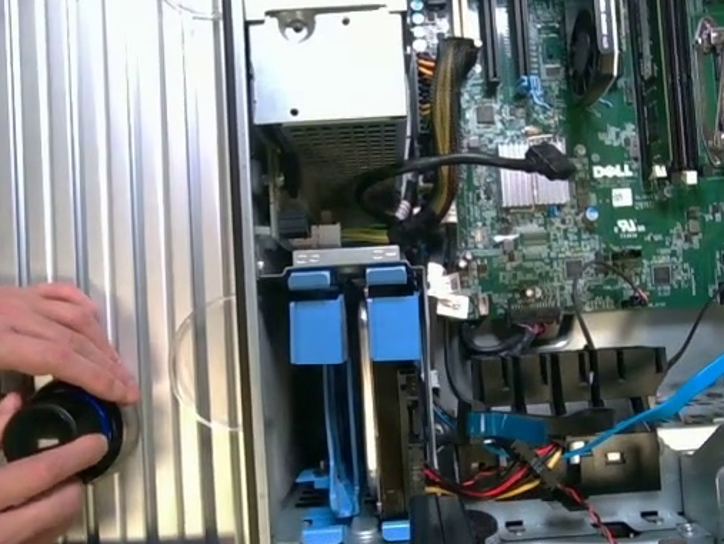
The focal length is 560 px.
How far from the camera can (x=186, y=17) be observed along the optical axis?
16.56 inches

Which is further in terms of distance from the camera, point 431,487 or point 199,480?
point 199,480

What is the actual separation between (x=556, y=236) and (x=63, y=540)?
0.394m

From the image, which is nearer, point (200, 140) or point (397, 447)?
point (397, 447)

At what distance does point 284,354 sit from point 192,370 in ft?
0.546

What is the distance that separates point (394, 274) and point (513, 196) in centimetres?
16.8

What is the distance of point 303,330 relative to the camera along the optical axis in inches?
9.12

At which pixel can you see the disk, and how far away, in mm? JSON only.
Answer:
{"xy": [366, 410], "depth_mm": 235}

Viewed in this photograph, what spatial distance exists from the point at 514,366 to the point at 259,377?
139 mm

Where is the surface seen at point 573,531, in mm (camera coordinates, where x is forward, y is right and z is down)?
(265, 105, 129)

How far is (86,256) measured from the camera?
1.336 feet

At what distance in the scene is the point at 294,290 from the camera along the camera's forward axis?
234mm

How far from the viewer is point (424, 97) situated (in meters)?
0.353

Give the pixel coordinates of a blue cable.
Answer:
[681, 390]

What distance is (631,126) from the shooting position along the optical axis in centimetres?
37.0

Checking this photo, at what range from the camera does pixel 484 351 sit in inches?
13.71

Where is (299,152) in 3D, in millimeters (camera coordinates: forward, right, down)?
(266, -29, -55)

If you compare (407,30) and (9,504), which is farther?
(9,504)

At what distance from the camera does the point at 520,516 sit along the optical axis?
274mm
